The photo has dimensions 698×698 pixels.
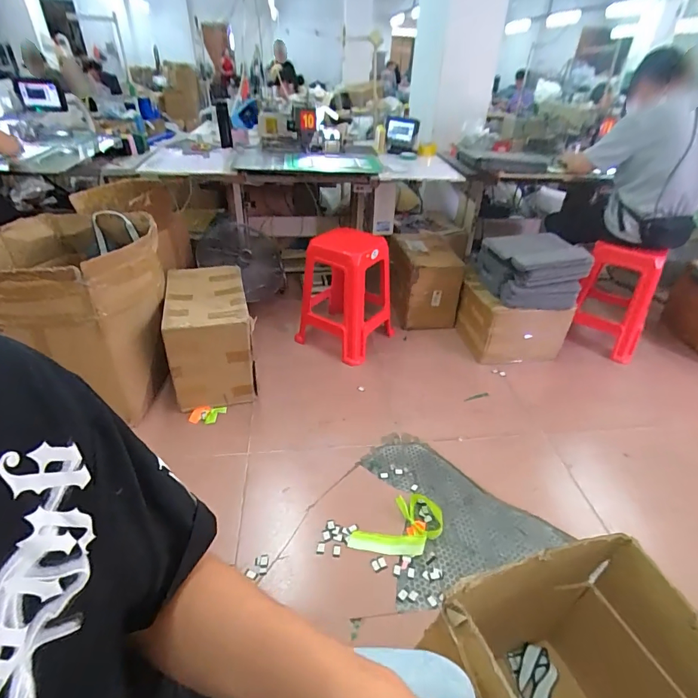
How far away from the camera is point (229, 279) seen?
1.716 m

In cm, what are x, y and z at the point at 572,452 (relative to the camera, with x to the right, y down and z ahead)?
(85.3, 39.6, 153.6)

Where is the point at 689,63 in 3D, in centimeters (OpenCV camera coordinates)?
(156.5, -131.5, 184.8)

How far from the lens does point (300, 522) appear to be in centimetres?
125.9

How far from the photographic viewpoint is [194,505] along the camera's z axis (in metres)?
0.347

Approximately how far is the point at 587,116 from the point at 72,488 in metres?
2.849

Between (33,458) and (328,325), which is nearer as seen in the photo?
(33,458)

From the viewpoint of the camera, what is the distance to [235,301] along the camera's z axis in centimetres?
155.9

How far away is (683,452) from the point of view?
159.0 cm

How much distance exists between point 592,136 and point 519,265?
117.7 cm

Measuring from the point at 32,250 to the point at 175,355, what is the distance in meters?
0.682

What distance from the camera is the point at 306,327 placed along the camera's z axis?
6.611 feet

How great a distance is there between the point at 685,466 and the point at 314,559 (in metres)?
1.435

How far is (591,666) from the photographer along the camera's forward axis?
3.123 ft

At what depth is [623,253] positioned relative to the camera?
191.1cm

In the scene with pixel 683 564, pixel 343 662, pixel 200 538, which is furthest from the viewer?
pixel 683 564

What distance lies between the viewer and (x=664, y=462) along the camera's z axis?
152.2 centimetres

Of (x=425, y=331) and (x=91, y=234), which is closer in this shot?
(x=91, y=234)

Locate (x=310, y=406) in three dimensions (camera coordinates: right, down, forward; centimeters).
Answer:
(-16.2, 24.3, 169.2)

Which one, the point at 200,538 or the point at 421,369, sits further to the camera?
the point at 421,369

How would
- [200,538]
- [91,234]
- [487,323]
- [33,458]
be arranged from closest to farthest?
[33,458]
[200,538]
[91,234]
[487,323]

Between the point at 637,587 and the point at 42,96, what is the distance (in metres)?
2.571

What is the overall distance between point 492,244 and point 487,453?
3.181 feet
